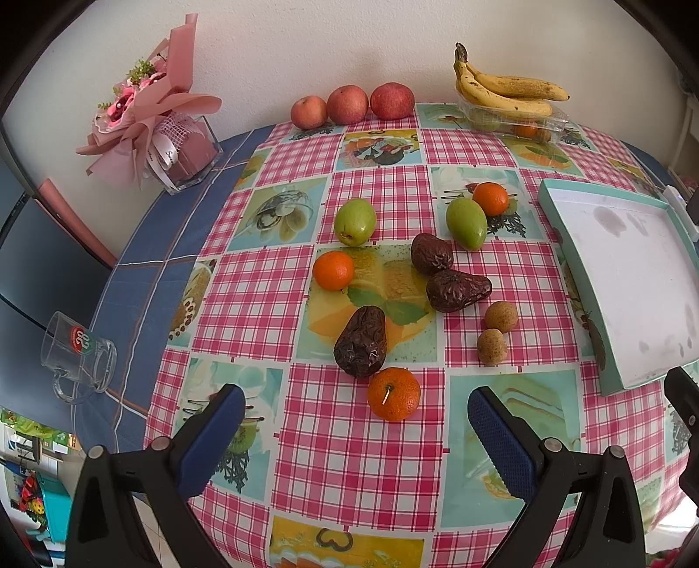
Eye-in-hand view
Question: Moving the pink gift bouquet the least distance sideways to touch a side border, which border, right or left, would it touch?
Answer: Left

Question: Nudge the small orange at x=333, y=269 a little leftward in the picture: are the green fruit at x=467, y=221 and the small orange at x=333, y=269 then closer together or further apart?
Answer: Further apart

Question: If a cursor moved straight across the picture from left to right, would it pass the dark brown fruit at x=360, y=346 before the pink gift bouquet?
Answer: No

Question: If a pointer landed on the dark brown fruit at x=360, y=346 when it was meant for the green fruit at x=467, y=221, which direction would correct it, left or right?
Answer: Right

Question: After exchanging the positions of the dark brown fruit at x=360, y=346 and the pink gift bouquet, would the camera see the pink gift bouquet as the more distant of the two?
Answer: No

